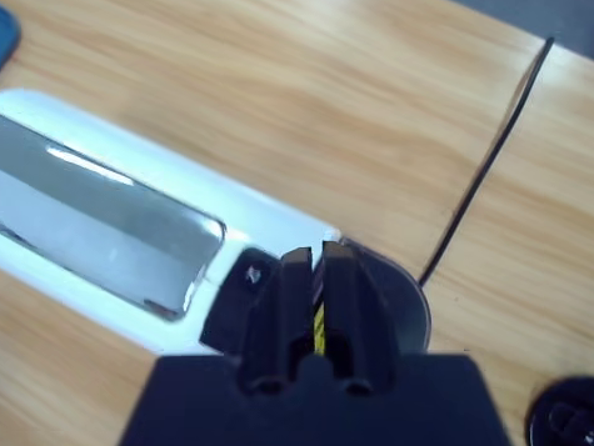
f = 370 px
Which one is closer to the lens, the spot at pixel (363, 114) or the spot at pixel (184, 168), in this image?
the spot at pixel (184, 168)

camera to the spot at pixel (335, 169) distance pls
A rough figure will do. Say it as you would aloud.
three hundred ninety-eight millimetres

Quick one: depth of the spot at pixel (430, 138)? A rough figure will do. Say it as you would aloud.
three hundred ninety-five millimetres

What depth would a depth sensor at the camera report for the spot at pixel (533, 75)? A rough figure will do. Say it as you would aloud.
three hundred ninety-five millimetres

Depth-wise, the spot at pixel (280, 99) or the spot at pixel (155, 176): which comes first?
the spot at pixel (155, 176)

Please estimate how far the spot at pixel (184, 168) lies from the spot at pixel (363, 114). A rough figure will do. Say it as you would aloud.
two hundred sixty-five millimetres

